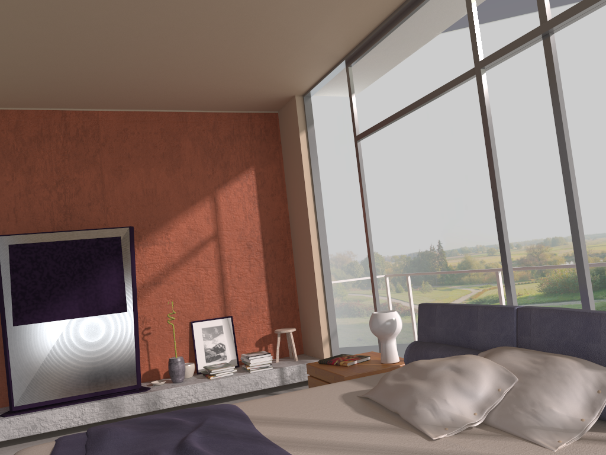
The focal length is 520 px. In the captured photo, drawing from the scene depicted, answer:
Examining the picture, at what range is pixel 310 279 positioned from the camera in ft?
18.9

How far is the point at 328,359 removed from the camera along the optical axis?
12.4ft

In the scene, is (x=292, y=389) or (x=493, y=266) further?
(x=493, y=266)

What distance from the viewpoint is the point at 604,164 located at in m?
20.0

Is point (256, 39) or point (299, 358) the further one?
point (299, 358)

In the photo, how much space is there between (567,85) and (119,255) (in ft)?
67.0

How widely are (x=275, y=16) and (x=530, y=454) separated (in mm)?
3358

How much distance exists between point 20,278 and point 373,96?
1984cm

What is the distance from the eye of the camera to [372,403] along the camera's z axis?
2568 mm

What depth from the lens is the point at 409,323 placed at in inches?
862

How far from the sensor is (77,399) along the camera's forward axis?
4.78 m

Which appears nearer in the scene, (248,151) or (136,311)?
(136,311)

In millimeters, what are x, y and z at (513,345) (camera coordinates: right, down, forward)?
(1037, 580, 2579)

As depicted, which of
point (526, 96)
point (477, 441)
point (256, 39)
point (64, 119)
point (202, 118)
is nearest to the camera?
point (477, 441)

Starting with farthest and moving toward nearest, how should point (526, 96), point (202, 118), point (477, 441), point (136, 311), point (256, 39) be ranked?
point (526, 96), point (202, 118), point (136, 311), point (256, 39), point (477, 441)

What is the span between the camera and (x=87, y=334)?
4856mm

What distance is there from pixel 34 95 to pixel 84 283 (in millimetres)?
1845

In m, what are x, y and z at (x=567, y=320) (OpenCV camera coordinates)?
(1.16, 0.41, 2.31)

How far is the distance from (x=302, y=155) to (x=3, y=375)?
3655mm

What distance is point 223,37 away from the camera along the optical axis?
419 centimetres

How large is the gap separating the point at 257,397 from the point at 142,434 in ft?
10.3

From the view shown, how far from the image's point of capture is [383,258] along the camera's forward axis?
2234 centimetres

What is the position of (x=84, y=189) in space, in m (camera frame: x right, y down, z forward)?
(-2.25, -0.39, 5.41)
